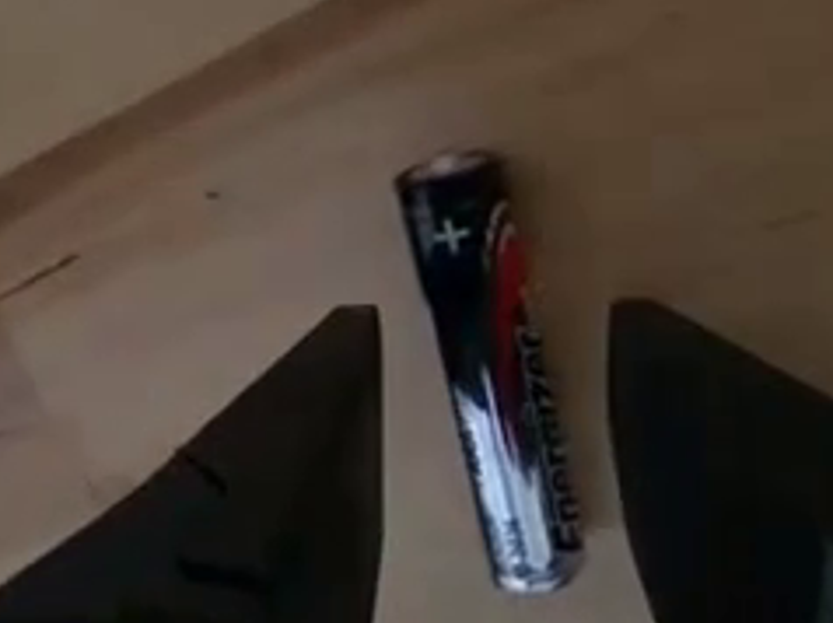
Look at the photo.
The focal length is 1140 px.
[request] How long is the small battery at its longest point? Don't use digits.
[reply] Forty-six millimetres
